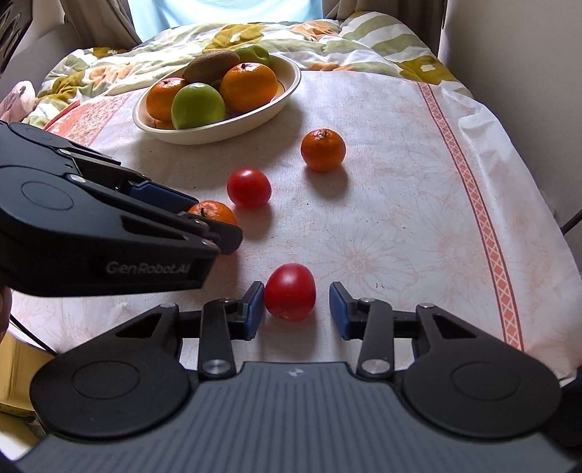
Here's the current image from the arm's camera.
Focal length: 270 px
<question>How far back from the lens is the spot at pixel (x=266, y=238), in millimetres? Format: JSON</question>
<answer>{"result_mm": 191}</answer>
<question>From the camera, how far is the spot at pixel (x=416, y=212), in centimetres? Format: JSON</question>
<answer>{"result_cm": 19.8}</answer>
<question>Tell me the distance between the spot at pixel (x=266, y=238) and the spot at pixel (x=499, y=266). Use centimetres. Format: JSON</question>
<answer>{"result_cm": 18.2}</answer>
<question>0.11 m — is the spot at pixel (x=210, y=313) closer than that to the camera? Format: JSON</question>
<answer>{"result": true}</answer>
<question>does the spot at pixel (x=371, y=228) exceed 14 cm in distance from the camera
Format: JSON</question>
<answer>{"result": true}</answer>
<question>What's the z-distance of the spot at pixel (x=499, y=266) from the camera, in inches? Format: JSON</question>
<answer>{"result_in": 6.5}</answer>
